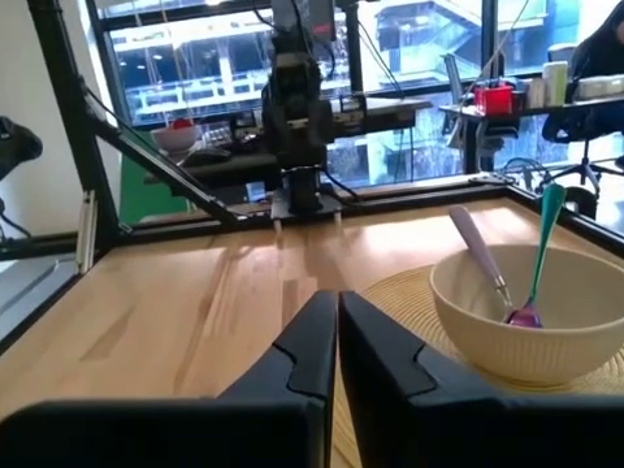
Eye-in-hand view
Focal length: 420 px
**depth from camera for the spot at (167, 100)**
about 3.45 m

**depth from camera for the purple spoon seen at (485, 264)**
about 0.38 m

**depth from camera for the teal utensil seen at (544, 247)**
about 0.38 m

**depth from camera for the spot at (507, 78)**
about 2.38 m

**depth from camera for the spot at (436, 130)**
about 3.27 m

**depth from camera for the spot at (159, 38)**
about 3.28 m

